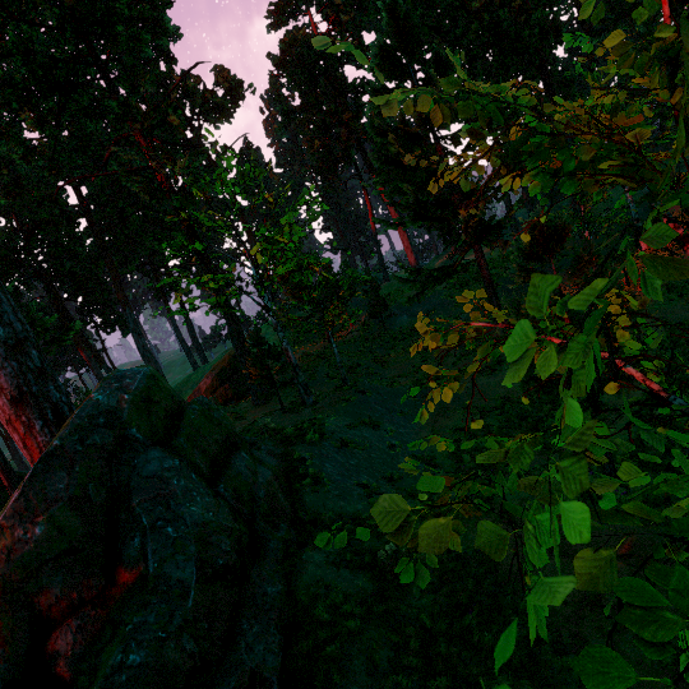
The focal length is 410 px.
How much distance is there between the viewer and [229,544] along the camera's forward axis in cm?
646

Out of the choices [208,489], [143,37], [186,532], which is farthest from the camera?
[143,37]

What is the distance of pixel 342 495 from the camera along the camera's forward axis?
9943 millimetres

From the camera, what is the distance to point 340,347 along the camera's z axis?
2948cm

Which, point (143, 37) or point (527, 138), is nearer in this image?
point (527, 138)

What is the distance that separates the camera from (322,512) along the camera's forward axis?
9.47m

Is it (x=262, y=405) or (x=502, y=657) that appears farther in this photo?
(x=262, y=405)

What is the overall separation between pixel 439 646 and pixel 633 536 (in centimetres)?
419

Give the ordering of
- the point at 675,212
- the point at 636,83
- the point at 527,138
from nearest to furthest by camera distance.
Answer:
the point at 527,138, the point at 636,83, the point at 675,212

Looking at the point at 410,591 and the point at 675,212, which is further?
the point at 675,212

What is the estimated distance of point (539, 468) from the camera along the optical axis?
34.3 feet

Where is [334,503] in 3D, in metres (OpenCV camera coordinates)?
(-0.24, 3.86, 9.72)

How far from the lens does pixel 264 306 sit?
1677 centimetres

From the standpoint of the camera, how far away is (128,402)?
8051 mm

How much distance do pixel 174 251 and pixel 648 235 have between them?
22.4 metres

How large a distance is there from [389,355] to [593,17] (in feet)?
83.1

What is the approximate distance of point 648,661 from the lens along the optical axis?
5.02 metres

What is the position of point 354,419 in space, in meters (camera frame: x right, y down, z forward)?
(0.36, 2.90, 15.54)

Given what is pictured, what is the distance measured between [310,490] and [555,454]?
727cm

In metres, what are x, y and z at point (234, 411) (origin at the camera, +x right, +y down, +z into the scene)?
(-6.08, 3.74, 22.30)

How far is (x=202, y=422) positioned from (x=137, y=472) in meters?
2.01

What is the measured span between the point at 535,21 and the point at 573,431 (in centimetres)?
3318

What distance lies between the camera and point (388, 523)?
4.91 feet
